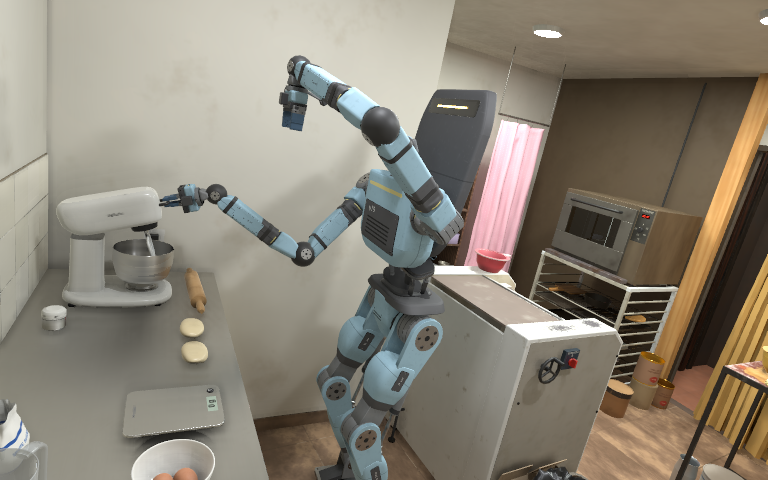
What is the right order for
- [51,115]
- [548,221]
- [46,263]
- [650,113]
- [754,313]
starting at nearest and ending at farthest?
1. [51,115]
2. [46,263]
3. [754,313]
4. [650,113]
5. [548,221]

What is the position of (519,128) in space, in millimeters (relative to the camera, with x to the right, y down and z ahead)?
(1234, -1015, 4023)

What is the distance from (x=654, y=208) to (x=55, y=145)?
3564 millimetres

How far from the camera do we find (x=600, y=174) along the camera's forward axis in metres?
4.286

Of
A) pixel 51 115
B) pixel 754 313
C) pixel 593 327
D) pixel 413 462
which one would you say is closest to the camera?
pixel 51 115

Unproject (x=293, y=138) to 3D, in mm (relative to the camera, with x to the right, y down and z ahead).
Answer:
(-410, -460, 2001)

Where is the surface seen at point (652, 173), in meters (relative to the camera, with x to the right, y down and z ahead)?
(2.331, -0.577, 3.836)

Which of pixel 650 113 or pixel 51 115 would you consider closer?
pixel 51 115

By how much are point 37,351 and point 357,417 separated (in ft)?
3.453

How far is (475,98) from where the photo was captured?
1546mm

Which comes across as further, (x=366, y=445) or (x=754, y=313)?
(x=754, y=313)

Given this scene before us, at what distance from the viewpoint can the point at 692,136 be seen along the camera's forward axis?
356.6 cm

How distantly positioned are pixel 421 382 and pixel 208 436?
1478mm

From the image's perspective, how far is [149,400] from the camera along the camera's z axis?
110.8 cm

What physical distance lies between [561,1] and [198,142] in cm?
209.7

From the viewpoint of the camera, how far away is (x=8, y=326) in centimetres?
129.4

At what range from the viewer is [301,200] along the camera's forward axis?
2105mm

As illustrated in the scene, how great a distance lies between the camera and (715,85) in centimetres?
343.9

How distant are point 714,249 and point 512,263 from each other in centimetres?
217.9

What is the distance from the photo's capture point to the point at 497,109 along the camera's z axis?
4.511m

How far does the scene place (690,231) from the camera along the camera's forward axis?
333.4 centimetres

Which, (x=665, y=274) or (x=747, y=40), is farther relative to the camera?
(x=665, y=274)

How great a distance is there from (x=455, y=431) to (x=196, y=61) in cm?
198.3
